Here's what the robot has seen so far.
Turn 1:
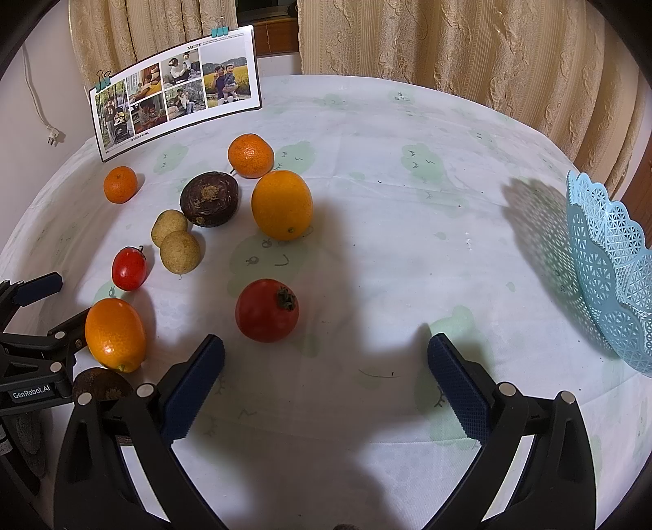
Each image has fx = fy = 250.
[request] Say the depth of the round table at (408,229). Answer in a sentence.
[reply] The image puts the round table at (408,229) at a depth of 157 millimeters.
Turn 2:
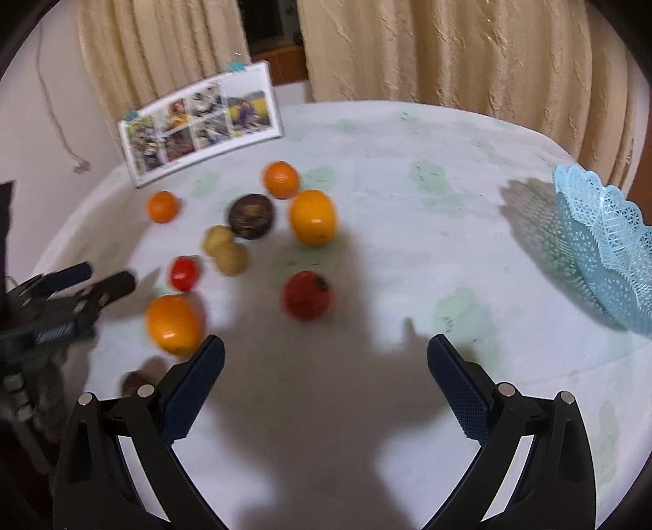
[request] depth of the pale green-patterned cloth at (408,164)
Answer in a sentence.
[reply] From the viewpoint of this photo, the pale green-patterned cloth at (408,164) is 264 millimeters away.
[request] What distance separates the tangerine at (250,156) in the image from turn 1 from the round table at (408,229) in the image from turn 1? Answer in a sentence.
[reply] The tangerine at (250,156) in the image from turn 1 and the round table at (408,229) in the image from turn 1 sit about 128 millimeters from each other.
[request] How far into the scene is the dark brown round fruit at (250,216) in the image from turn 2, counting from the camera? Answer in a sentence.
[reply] From where the picture was taken, the dark brown round fruit at (250,216) in the image from turn 2 is about 197 millimeters away.
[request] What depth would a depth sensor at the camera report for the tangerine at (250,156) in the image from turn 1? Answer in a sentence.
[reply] Along the camera's viewing axis, the tangerine at (250,156) in the image from turn 1 is 173 millimeters out.
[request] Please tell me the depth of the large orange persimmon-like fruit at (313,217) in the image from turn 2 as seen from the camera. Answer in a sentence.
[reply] The distance between the camera and the large orange persimmon-like fruit at (313,217) in the image from turn 2 comes out to 173 millimeters.
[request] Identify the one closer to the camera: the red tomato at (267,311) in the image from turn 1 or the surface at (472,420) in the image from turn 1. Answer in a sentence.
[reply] Of the red tomato at (267,311) in the image from turn 1 and the surface at (472,420) in the image from turn 1, the lower depth value goes to the surface at (472,420) in the image from turn 1.
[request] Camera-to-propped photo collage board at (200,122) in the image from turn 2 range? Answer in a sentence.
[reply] The camera sees the propped photo collage board at (200,122) in the image from turn 2 at a depth of 333 millimeters.
